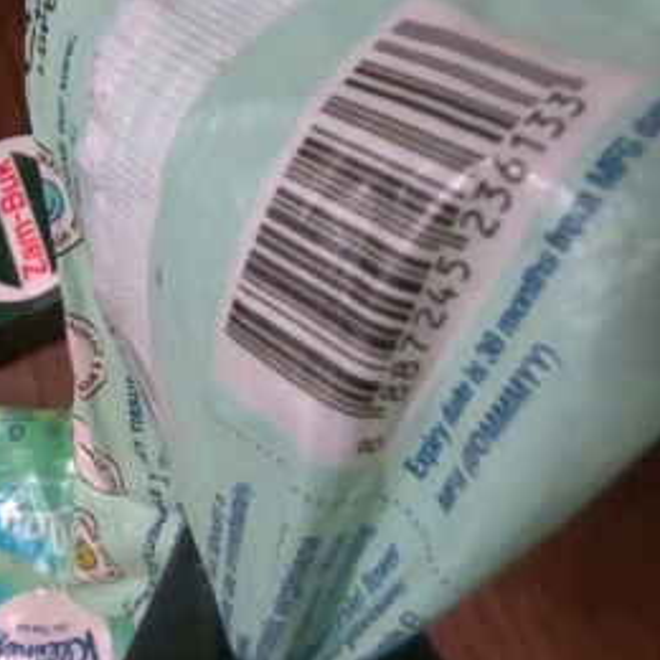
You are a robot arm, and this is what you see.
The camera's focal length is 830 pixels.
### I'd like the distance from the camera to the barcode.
~6.0 centimetres

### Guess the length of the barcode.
~3.1 centimetres

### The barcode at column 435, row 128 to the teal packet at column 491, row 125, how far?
~0.4 centimetres

